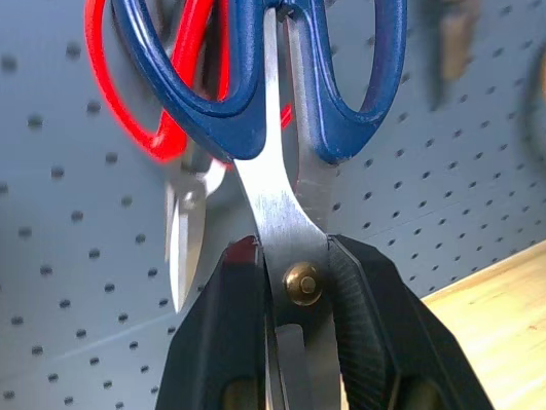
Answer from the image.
1. From the camera's point of view, which is nearer: the spot at <81, 173> or the spot at <294, 332>?
spot at <294, 332>
2. depth from camera for the spot at <74, 75>
Give it in cm. Number only.
15
3. Looking at this photo, what's the depth of the spot at <438, 323>? Give it in cm. Number only.
7
4. Which lies at the greater depth: the spot at <94, 359> or the spot at <249, 99>?
spot at <94, 359>
5. What's the 3D distance the spot at <94, 359> to the spot at <438, 323>? Give it in cm. Number only.
20
